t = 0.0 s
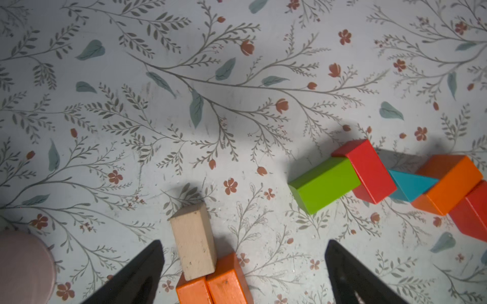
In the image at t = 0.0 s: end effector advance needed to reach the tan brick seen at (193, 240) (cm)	4.7
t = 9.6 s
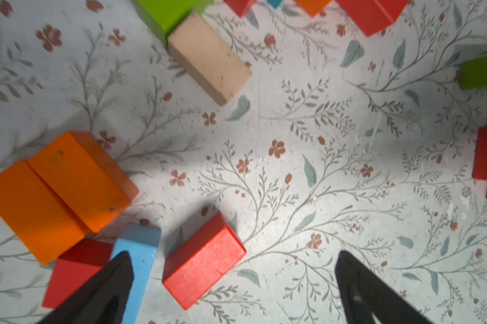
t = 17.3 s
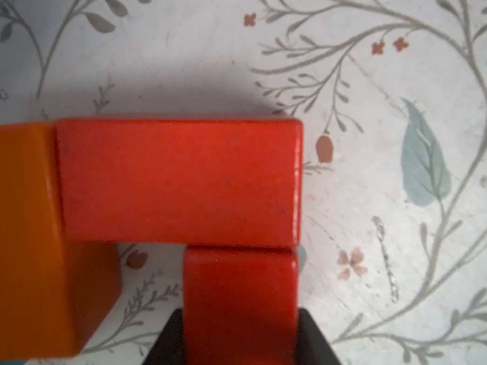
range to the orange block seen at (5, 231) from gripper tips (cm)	6.9
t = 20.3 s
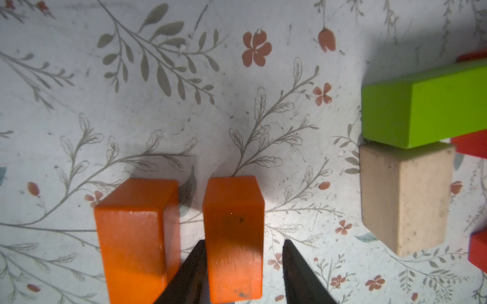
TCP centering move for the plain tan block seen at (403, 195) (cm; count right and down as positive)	[+8.3, -2.9]
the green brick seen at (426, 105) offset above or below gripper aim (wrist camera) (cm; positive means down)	-7.1
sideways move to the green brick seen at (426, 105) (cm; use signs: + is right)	+8.2
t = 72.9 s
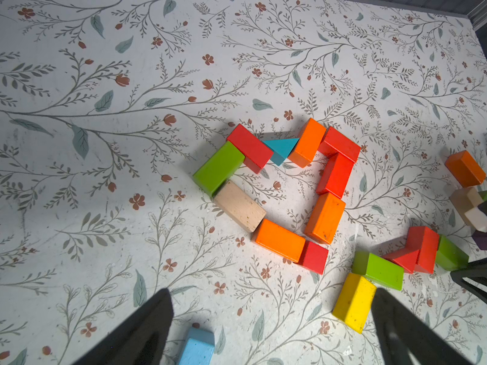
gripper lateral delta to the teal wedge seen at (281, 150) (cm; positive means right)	+1.4
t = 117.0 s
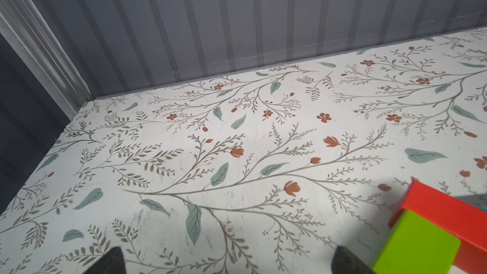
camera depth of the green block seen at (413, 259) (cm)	12.6
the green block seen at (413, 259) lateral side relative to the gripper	right
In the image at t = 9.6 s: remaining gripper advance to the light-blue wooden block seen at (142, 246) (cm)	3.6
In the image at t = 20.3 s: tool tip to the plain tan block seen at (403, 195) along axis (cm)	0.7
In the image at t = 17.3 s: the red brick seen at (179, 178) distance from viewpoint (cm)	7.4
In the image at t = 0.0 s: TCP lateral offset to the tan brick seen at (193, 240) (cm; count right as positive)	-4.7
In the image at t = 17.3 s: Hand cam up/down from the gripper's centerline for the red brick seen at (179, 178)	up
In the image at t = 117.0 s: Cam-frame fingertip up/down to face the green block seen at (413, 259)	down
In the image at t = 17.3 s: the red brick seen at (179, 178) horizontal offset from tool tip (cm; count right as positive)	-1.4
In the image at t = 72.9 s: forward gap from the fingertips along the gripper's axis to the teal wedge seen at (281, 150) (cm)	20.3
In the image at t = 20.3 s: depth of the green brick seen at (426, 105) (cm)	7.6
